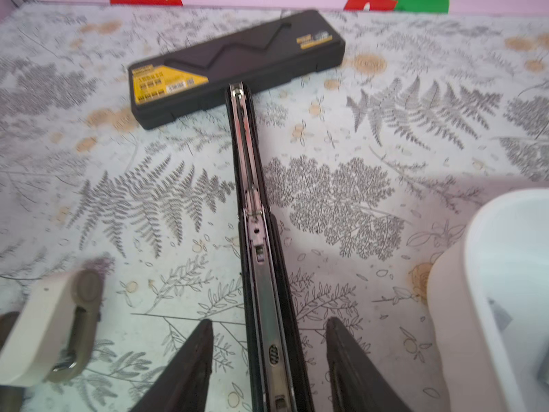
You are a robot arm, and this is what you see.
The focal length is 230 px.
Trimming a strip off just one side edge, which side, left or right, would you crop to cut out the yellow label at pixel column 309, row 40 but keep the cream stapler at pixel column 46, row 351?
right
If the image is turned a quarter turn counterclockwise, does the yellow label at pixel column 309, row 40 end up lower or higher than the cream stapler at pixel column 46, row 351?
higher
If the cream stapler at pixel column 46, row 351 gets picked up only if it is not farther from the camera than the yellow label at pixel column 309, row 40, does the cream stapler at pixel column 46, row 351 get picked up?
yes
